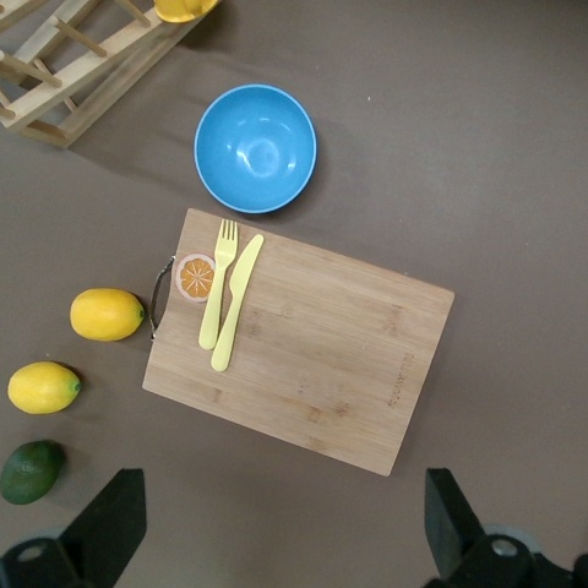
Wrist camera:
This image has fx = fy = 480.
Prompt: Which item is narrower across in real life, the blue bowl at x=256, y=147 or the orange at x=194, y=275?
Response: The orange.

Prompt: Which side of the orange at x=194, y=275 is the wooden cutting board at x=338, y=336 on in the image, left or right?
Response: Right.

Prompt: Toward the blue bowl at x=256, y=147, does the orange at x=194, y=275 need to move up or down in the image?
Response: Up.

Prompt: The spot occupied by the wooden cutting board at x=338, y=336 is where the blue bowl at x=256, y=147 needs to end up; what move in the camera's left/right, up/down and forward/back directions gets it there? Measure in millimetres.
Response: Right: 96 mm; down: 220 mm; forward: 14 mm.

